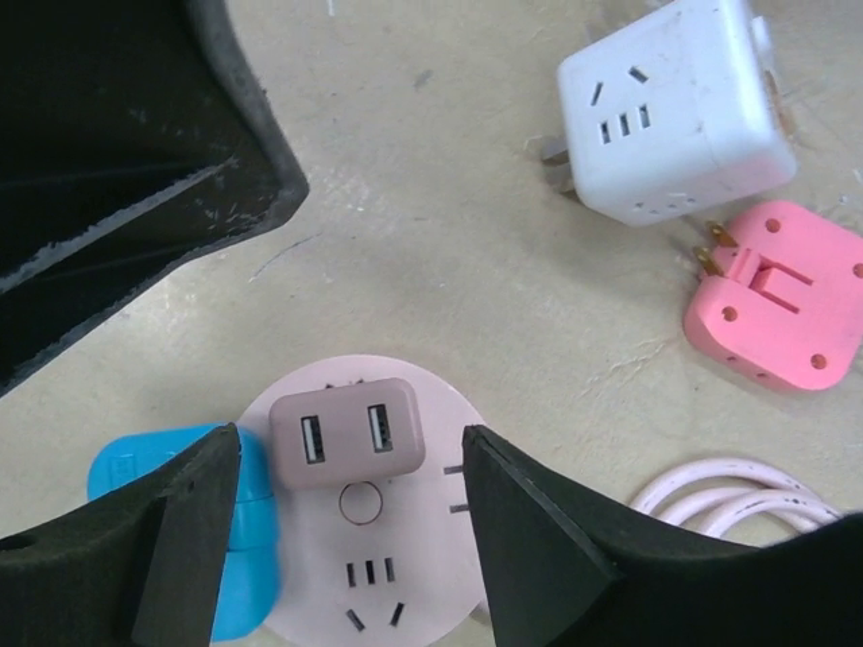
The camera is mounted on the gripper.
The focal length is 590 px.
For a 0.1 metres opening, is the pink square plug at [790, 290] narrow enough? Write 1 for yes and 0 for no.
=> 1
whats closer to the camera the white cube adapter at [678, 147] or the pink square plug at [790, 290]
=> The white cube adapter.
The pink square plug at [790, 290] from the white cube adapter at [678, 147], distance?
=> 0.086 metres.
